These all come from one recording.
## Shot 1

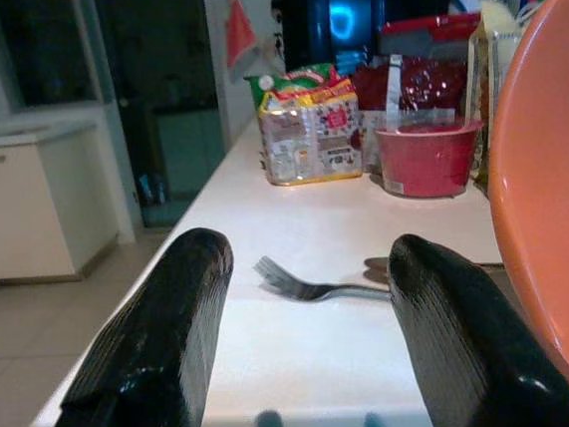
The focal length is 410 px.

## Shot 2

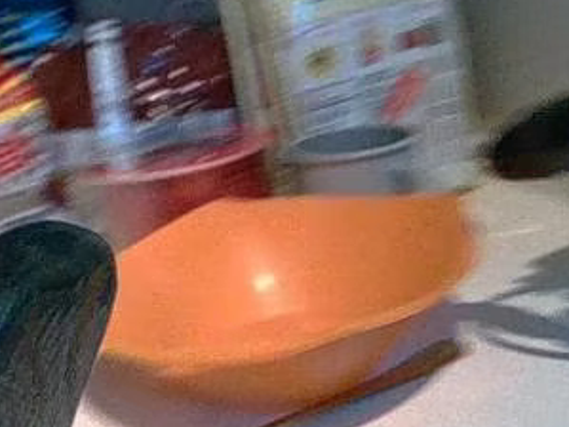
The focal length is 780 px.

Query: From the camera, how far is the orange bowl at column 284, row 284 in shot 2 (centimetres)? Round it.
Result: 43 cm.
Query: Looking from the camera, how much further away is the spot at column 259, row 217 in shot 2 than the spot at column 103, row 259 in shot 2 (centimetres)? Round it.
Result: 35 cm.
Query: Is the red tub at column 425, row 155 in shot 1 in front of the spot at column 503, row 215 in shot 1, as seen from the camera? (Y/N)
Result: N.
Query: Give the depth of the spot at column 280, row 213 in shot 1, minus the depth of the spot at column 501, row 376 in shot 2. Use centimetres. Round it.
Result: 17 cm.
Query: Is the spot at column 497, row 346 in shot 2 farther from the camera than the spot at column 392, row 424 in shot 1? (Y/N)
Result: Y.
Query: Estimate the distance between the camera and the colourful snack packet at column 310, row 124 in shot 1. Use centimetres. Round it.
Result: 57 cm.
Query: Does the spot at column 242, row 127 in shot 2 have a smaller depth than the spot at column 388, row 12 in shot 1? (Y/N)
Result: Y.
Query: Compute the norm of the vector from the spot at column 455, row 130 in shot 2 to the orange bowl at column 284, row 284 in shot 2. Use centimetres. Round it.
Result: 21 cm.
